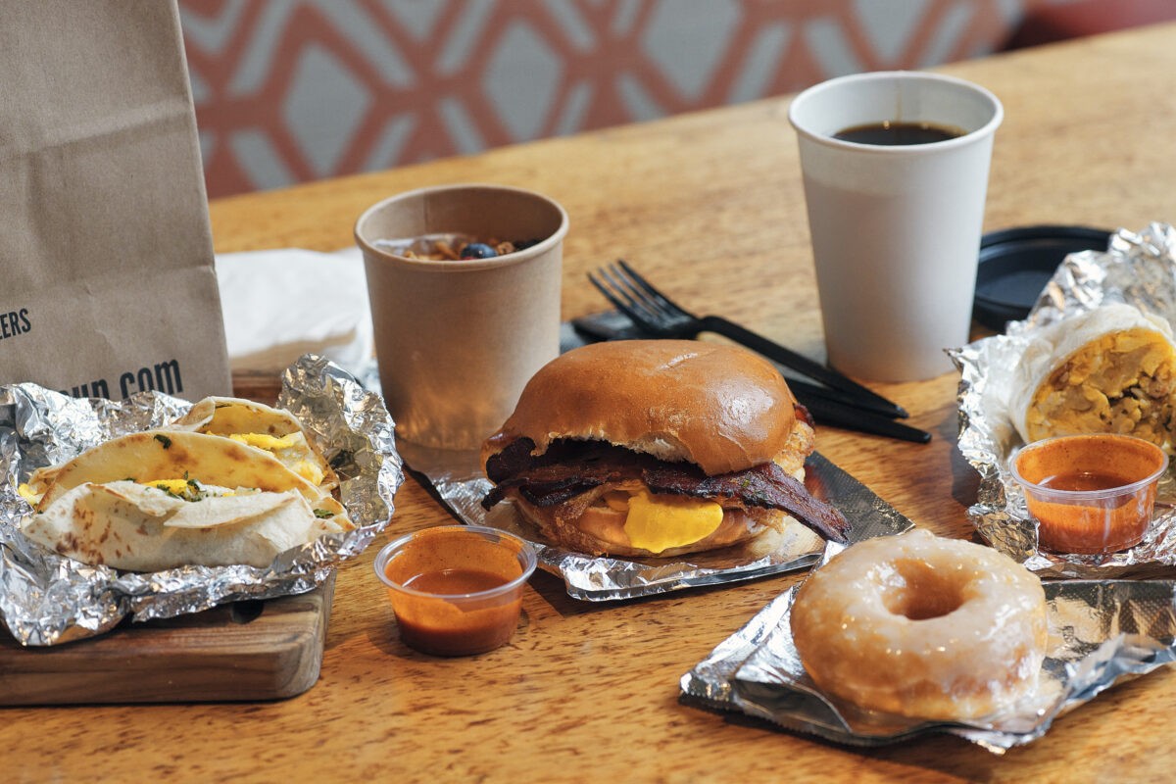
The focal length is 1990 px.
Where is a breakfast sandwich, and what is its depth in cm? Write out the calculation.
Location: (655, 449)
Opposite edges: (486, 446), (807, 453)
Span in the image = √((807 - 486)² + (453 - 446)²) = 321 px
True span ≈ 11.4 cm
Distance from the camera = focal length × true span / span in the image = 1990 × 11.4 / 321 = 70.7 cm
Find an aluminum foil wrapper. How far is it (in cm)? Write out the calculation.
Location: (661, 572)
Opposite edges: (411, 466), (907, 526)
Span in the image = √((907 - 411)² + (526 - 466)²) = 500 px
True span ≈ 17.9 cm
Distance from the camera = focal length × true span / span in the image = 1990 × 17.9 / 500 = 71.2 cm
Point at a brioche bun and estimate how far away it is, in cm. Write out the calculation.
Location: (659, 403)
Opposite edges: (519, 399), (793, 408)
Span in the image = √((793 - 519)² + (408 - 399)²) = 274 px
True span ≈ 9.7 cm
Distance from the camera = focal length × true span / span in the image = 1990 × 9.7 / 274 = 70.4 cm
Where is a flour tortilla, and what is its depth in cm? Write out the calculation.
Location: (172, 522)
Opposite edges: (36, 503), (345, 511)
Span in the image = √((345 - 36)² + (511 - 503)²) = 309 px
True span ≈ 10.1 cm
Distance from the camera = focal length × true span / span in the image = 1990 × 10.1 / 309 = 65.0 cm
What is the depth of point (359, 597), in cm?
69.4
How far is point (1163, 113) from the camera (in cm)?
111.9
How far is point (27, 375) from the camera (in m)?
0.72
